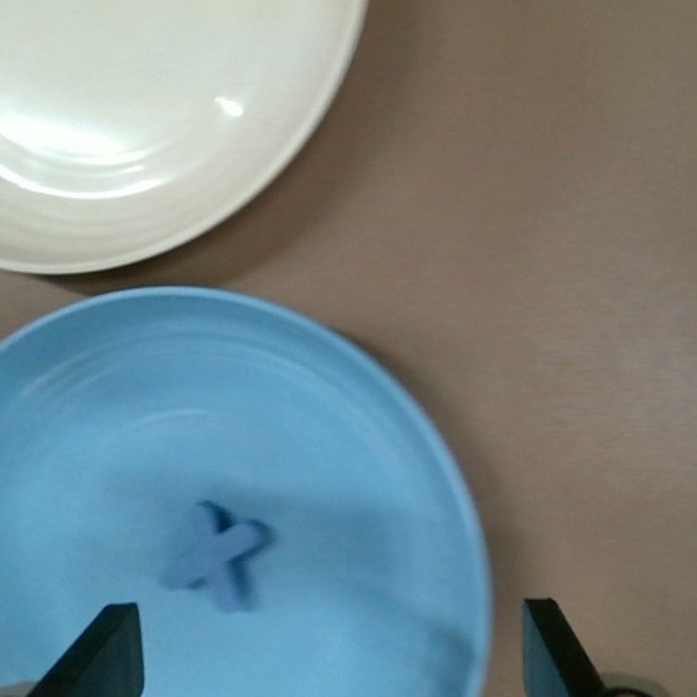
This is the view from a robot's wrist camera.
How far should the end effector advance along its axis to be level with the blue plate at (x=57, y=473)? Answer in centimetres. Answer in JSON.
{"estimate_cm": 6.1}

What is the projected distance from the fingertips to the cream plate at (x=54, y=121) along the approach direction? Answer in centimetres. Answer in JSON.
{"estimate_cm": 7.7}

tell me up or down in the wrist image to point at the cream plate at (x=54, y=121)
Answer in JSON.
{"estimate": "up"}

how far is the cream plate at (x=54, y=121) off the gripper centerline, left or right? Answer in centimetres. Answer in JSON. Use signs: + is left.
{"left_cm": 10.0}

